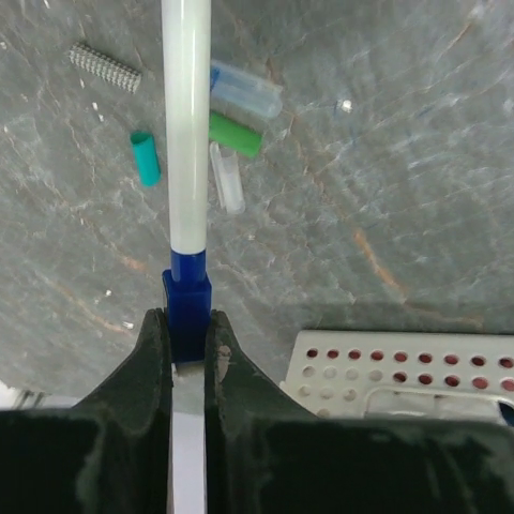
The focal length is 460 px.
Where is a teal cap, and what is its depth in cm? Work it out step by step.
Location: (141, 138)
Endpoints: (140, 132), (151, 185)
Apparent size = √((151 - 140)² + (185 - 132)²) = 54 px
Physical size ≈ 3.2 cm
Distance from the camera = focal length · physical size / apparent size = 460 · 3.2 / 54 = 27.3 cm
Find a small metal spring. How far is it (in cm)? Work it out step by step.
Location: (88, 59)
Endpoints: (69, 49), (138, 84)
Apparent size = √((138 - 69)² + (84 - 49)²) = 77 px
Physical size ≈ 3.6 cm
Distance from the camera = focal length · physical size / apparent size = 460 · 3.6 / 77 = 21.5 cm
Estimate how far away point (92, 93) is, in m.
0.25
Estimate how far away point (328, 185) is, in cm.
24.8
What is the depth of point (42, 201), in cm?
33.1
